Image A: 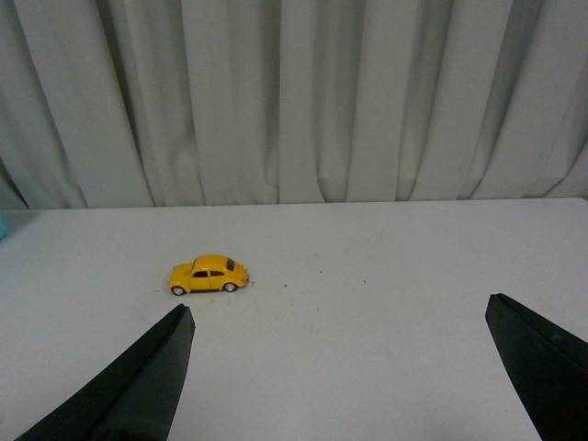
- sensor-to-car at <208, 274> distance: 0.46 m
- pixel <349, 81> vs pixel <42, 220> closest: pixel <349, 81>
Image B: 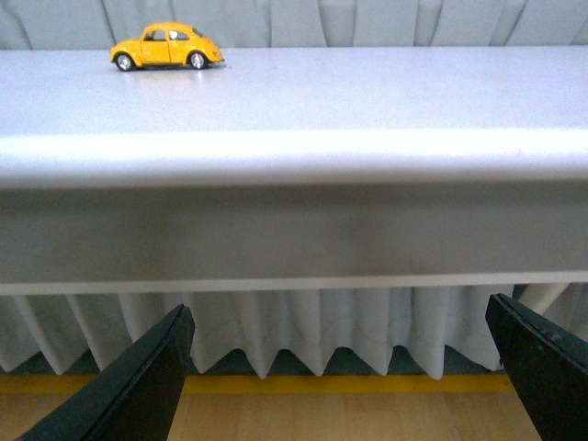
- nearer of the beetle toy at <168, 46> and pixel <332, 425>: the beetle toy at <168, 46>
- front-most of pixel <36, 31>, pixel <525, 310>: pixel <525, 310>
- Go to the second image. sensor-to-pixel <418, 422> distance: 0.81 m
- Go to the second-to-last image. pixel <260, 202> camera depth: 0.67 m
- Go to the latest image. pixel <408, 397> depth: 0.84 m
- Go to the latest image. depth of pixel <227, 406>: 0.82 m
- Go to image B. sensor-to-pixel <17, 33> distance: 0.53 m
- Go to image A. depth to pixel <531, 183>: 0.65 m
